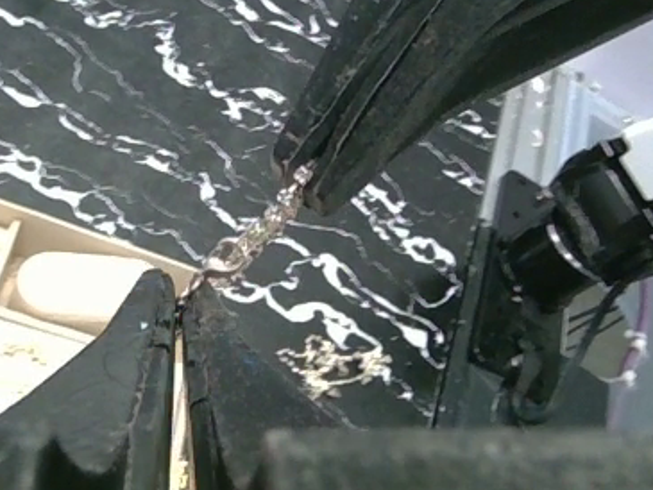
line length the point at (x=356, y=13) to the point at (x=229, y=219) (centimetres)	41.9
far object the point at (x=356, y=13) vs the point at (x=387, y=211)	point at (x=387, y=211)
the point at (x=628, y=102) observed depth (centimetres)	84.0
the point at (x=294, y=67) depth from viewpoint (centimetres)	63.9
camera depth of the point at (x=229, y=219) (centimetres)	52.7
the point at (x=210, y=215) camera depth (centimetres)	52.1
